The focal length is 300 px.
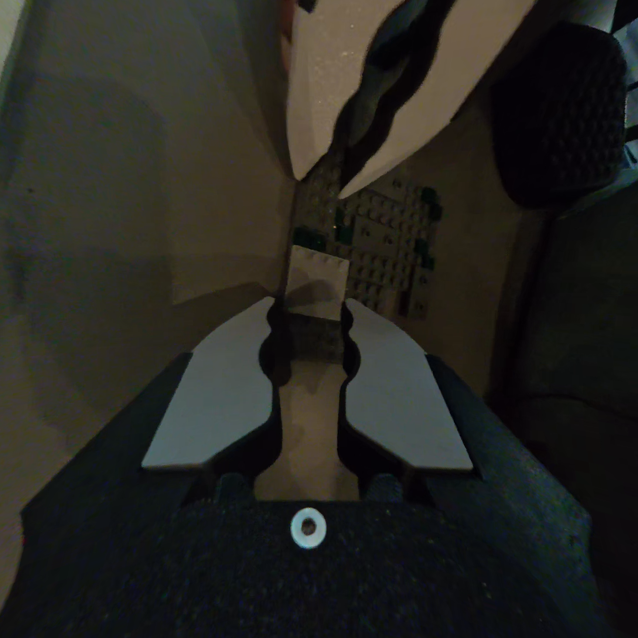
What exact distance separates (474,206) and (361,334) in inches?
6.71

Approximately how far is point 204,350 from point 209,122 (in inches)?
3.89

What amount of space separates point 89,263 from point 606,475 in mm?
302

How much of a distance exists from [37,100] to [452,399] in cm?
16.2

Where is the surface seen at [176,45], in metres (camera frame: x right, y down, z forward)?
(-0.056, -0.107, 0.118)

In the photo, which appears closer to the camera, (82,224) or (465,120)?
(82,224)

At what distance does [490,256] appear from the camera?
0.23m

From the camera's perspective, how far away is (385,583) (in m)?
0.04

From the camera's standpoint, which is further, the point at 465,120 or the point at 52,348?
the point at 465,120

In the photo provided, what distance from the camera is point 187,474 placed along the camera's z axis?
2.36 inches

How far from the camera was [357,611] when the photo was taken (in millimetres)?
40

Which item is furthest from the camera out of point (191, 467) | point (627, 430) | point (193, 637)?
point (627, 430)

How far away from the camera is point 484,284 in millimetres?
229

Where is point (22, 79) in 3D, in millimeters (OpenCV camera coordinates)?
(-98, -79, 97)

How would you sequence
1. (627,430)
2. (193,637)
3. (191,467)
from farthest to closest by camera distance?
(627,430), (191,467), (193,637)

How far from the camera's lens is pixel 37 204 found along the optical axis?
10.1cm

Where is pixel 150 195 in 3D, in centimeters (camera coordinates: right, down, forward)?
(-6.7, -4.9, 11.8)

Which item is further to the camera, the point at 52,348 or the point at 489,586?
the point at 52,348

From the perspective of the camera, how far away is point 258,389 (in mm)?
80

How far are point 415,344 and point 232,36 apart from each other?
0.15 m

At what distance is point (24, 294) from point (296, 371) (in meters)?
0.11

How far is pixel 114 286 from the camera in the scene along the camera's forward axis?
0.373 feet

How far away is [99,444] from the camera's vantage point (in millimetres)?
64
